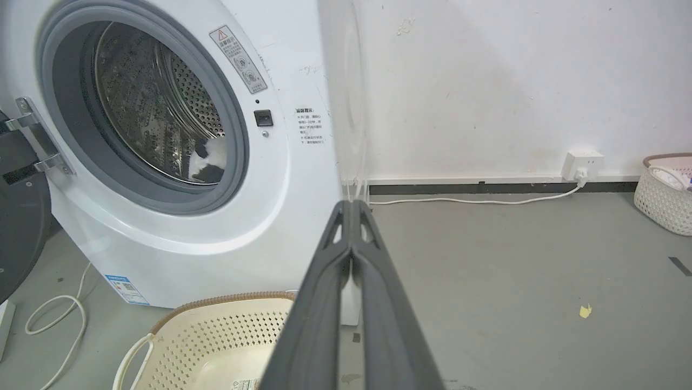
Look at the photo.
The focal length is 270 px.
Tell me: point 187,111 or point 430,234, which is nearer the camera?
Going with point 187,111.
From the camera, how far is point 624,280? No need to be exact.
It's roughly 61 cm from the lens.
i need the depth for point 435,194
No need to be exact.
It's roughly 96 cm from the lens.
distance from camera to point 348,357? No need to be exact.
52 cm from the camera.
depth check: point 225,110 vs point 85,228, which is farther
Point 85,228 sits farther back.
